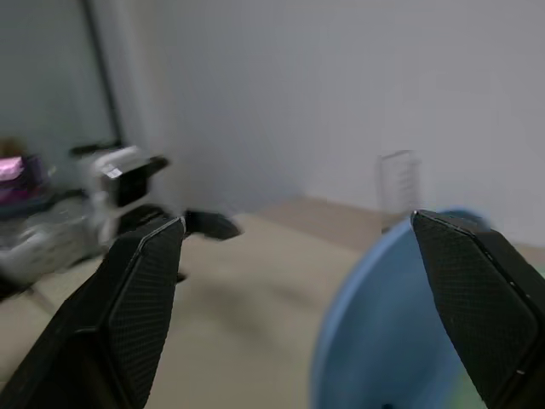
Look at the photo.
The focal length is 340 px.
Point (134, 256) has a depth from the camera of 6.9cm.
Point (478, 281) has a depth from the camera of 7.1cm.
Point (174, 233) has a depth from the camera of 9.4cm.
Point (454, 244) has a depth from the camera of 7.9cm.
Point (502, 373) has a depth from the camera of 6.5cm.
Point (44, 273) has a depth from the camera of 34.3cm.
